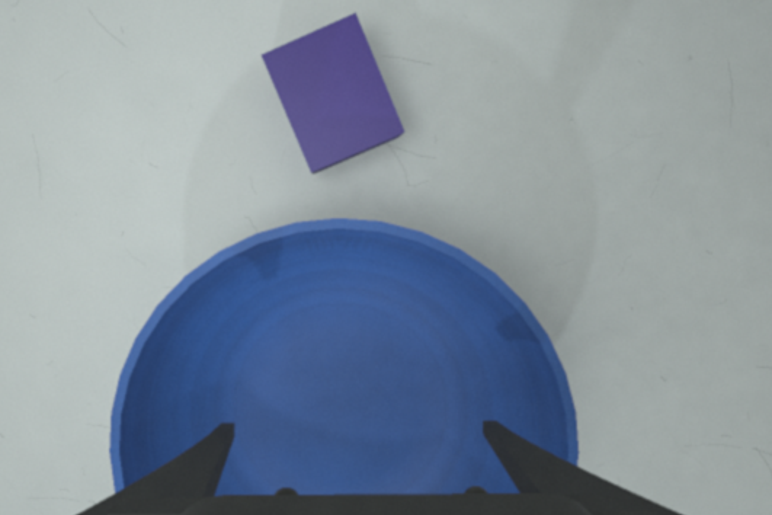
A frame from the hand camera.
Input: Which of the block located at (x=333, y=93) and the bowl located at (x=342, y=367) has the smaller distance to the fingertips? Use a full sentence.
Output: Checking the block located at (x=333, y=93) against the bowl located at (x=342, y=367), the one nearer my gripper is the bowl.
Input: Please say distance from gripper finger tip until the spot at (x=676, y=271). (Unit: cm) Use a full sentence.
Output: The gap between the jaw tips and the spot at (x=676, y=271) is about 12.6 centimetres.
